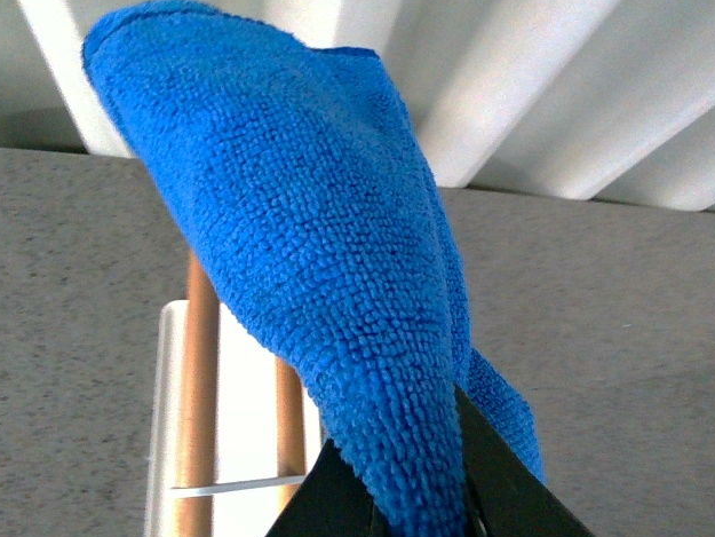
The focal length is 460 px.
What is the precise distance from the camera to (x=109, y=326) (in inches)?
12.27

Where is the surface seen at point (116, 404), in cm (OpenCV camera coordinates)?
(-15.6, 8.8, 29.0)

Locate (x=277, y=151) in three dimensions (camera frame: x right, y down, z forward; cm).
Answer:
(-1.5, -2.2, 8.5)

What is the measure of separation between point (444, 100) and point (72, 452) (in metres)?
0.363

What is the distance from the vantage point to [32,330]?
11.77 inches

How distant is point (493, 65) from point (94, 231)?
317 millimetres

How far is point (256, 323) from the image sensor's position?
76 millimetres

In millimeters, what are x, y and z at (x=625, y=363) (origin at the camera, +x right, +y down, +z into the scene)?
(240, 85, 407)

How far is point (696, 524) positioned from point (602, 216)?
0.289 metres

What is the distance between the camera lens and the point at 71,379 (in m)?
0.291

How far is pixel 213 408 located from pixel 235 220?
111 mm

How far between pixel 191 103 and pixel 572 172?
0.451m

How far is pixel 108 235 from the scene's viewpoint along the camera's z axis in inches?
13.46

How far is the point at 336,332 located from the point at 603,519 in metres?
0.373

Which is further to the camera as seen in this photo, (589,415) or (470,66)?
(589,415)

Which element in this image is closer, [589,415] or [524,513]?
[524,513]

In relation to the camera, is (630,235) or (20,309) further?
(630,235)

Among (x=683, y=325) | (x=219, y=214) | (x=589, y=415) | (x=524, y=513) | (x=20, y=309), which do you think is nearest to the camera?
(x=524, y=513)

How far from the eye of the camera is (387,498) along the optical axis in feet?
0.201

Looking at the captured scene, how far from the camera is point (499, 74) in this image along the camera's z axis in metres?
0.327

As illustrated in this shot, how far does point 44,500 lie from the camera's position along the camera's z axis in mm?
260

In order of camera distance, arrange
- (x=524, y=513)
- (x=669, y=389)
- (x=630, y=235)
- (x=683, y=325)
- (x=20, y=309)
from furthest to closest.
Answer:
1. (x=630, y=235)
2. (x=683, y=325)
3. (x=669, y=389)
4. (x=20, y=309)
5. (x=524, y=513)

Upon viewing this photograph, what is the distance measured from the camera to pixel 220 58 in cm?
10.0
